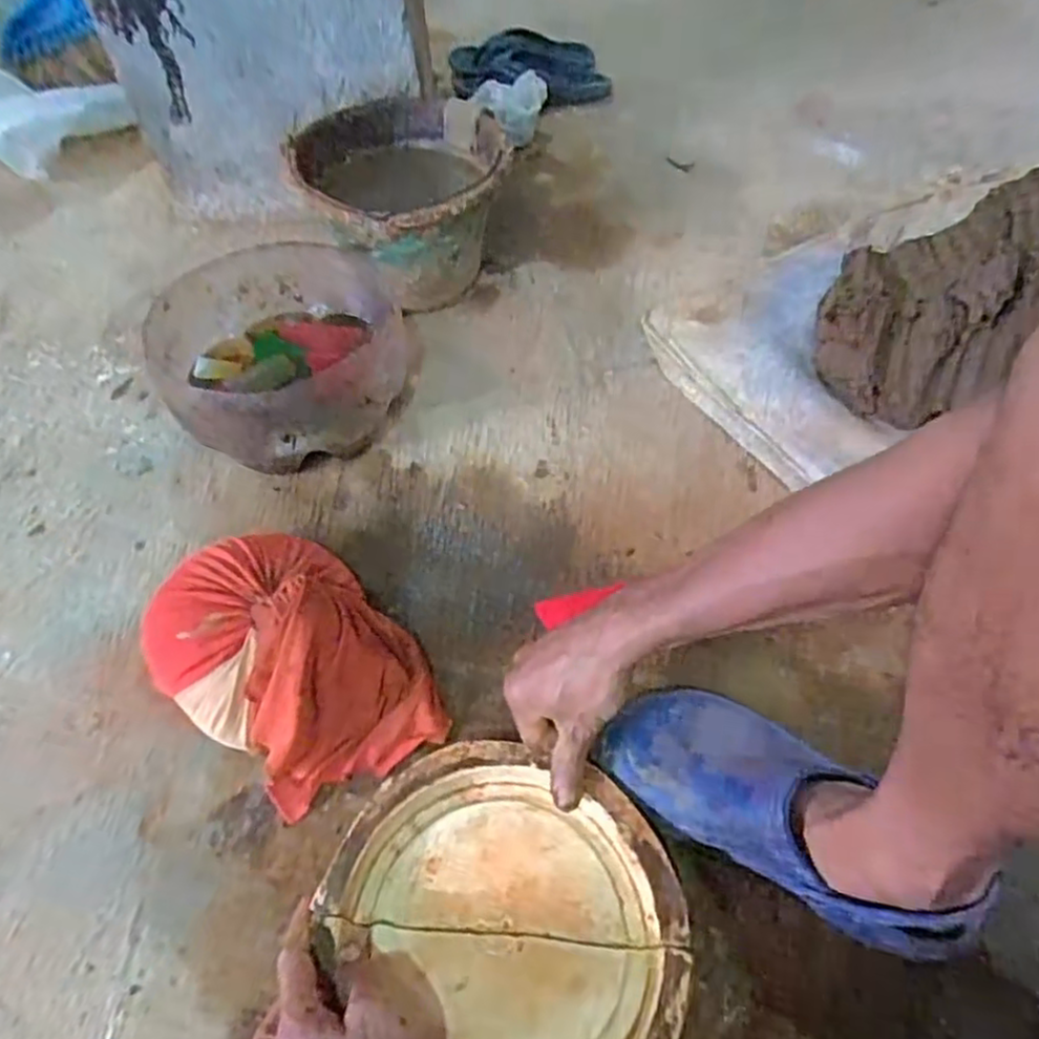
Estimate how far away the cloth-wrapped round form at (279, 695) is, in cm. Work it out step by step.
Endpoints: (185, 559), (391, 771)
Physical span ≈ 23.8 cm
Span in pixels = √((391 − 185)² + (771 − 559)²) = 296 px
Focal length ≈ 720 px
Distance = focal length × physical span / span in pixels = 720 × 23.8 / 296 = 57.9 cm
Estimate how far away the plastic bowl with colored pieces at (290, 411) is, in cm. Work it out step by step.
Endpoints: (144, 357), (412, 357)
Physical span ≈ 28.6 cm
Span in pixels = 412 − 144 = 268 px
Distance = focal length × physical span / span in pixels = 720 × 28.6 / 268 = 76.8 cm
